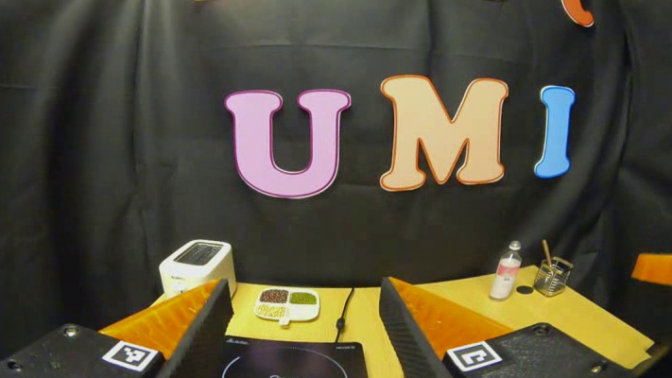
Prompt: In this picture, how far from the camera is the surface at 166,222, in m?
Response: 0.70 m

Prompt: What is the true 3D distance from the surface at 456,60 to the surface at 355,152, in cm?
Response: 36 cm

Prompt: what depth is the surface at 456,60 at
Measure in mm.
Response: 633 mm

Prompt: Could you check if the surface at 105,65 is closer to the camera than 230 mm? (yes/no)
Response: No

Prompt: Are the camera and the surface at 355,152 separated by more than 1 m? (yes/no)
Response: No

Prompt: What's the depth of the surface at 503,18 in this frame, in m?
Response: 0.61 m

